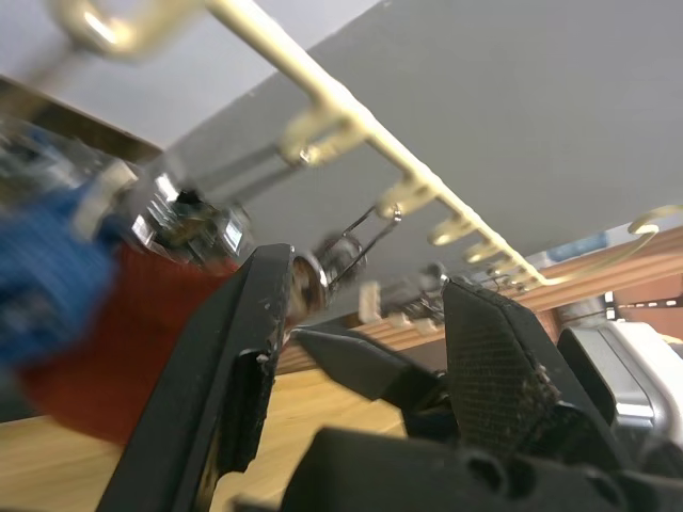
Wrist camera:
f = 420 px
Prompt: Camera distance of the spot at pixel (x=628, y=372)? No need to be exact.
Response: 0.13 metres

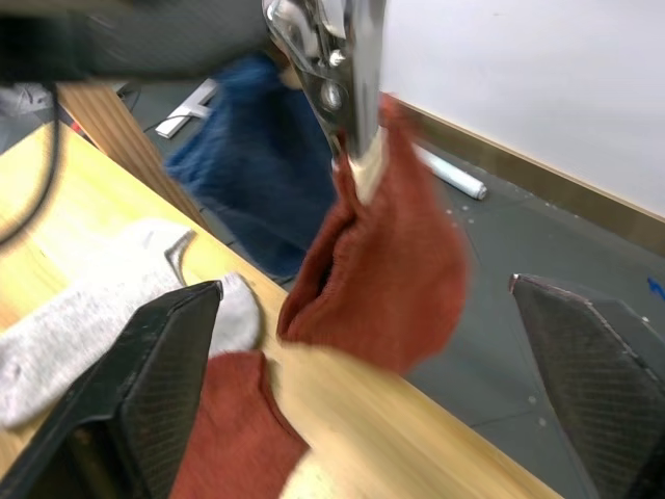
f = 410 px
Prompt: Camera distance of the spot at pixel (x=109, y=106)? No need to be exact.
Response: 0.42 metres

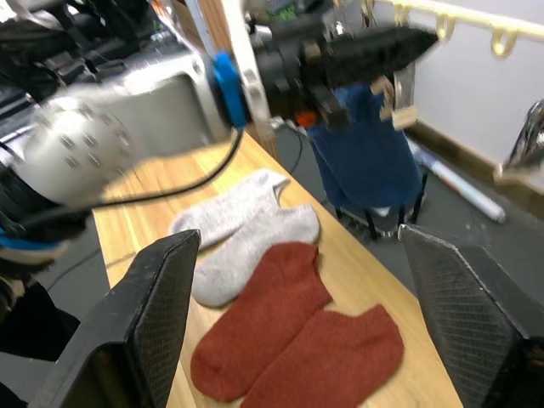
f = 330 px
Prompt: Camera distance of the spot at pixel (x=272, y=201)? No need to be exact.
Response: 0.46 metres

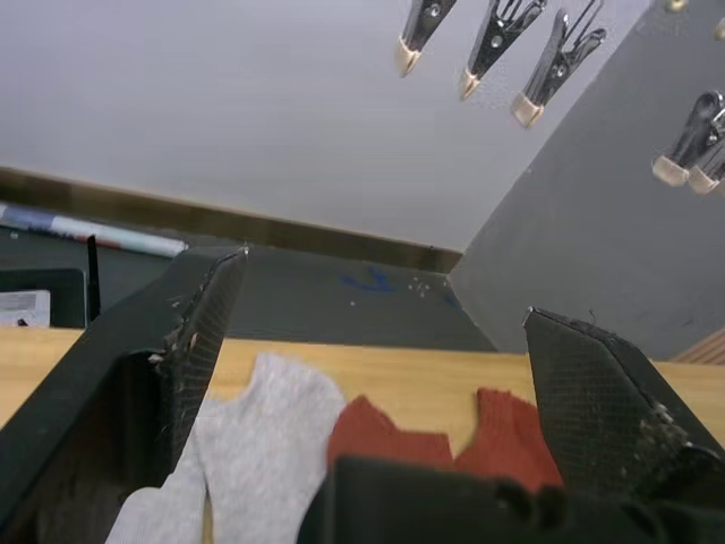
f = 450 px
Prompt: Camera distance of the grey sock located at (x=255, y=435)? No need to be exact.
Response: 0.27 metres

